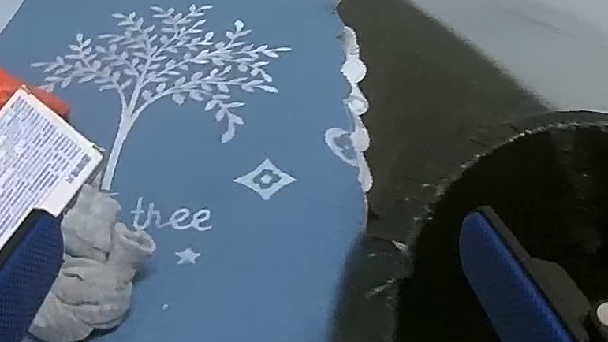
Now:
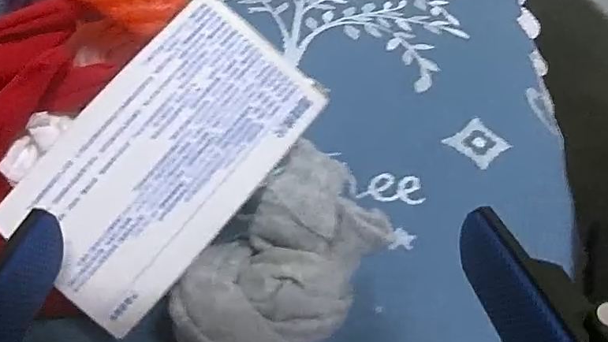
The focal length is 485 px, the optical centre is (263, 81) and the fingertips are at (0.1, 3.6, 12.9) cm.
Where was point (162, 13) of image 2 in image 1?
[1, 104]
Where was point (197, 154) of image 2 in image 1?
[17, 197]
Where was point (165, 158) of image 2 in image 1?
out of view
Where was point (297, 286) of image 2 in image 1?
[80, 280]
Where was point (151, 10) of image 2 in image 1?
out of view
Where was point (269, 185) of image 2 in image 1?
[64, 215]
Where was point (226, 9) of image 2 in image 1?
[36, 98]
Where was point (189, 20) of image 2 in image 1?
[10, 109]
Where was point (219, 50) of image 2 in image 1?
[29, 128]
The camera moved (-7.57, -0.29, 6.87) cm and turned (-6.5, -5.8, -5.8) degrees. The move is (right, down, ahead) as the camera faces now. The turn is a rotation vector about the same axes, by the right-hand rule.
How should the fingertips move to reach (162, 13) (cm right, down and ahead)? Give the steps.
Same point in image 1: (1, 104)
Lens distortion: too large to triangulate
Depth ≈ 17.3 cm
Right of the camera = (x − centre x) × depth ÷ focal length = (162 − 263) × 17.3 ÷ 485 = -3.6 cm
Down from the camera = (y − centre y) × depth ÷ focal length = (13 − 81) × 17.3 ÷ 485 = -2.4 cm
Offset = (right, down, depth) − fingertips = (-3.6, -2.4, 17.3) − (0.1, 3.6, 12.9) = (-3.7, -6.0, 4.4) cm
If I closed now, would that point be between the fingertips? no
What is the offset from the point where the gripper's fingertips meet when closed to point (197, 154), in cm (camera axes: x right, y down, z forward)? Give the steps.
Same point in image 1: (17, 197)
Lens distortion: too large to triangulate
Depth ≈ 14.2 cm
Right of the camera = (x − centre x) × depth ÷ focal length = (197 − 263) × 14.2 ÷ 485 = -1.9 cm
Down from the camera = (y − centre y) × depth ÷ focal length = (154 − 81) × 14.2 ÷ 485 = 2.1 cm
Offset = (right, down, depth) − fingertips = (-1.9, 2.1, 14.2) − (0.1, 3.6, 12.9) = (-2.0, -1.5, 1.3) cm
If I closed now, would that point be between the fingertips? no
